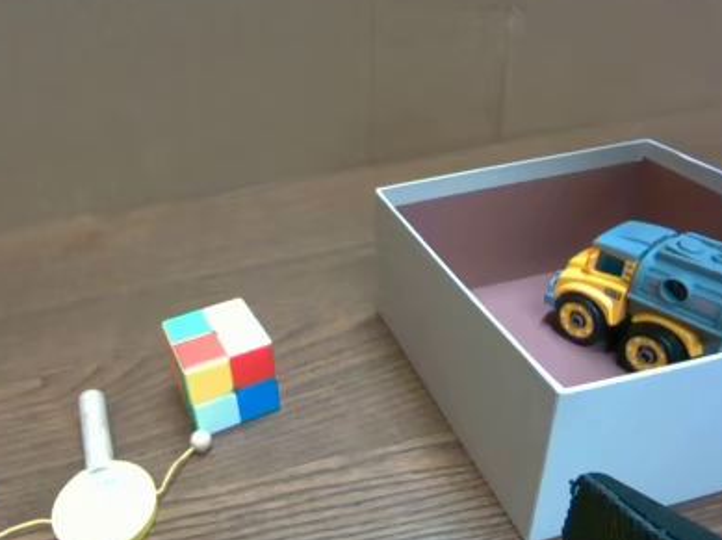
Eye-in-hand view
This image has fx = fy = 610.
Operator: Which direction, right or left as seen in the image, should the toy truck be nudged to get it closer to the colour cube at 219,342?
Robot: left
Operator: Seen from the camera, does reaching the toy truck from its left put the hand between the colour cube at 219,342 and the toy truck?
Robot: yes
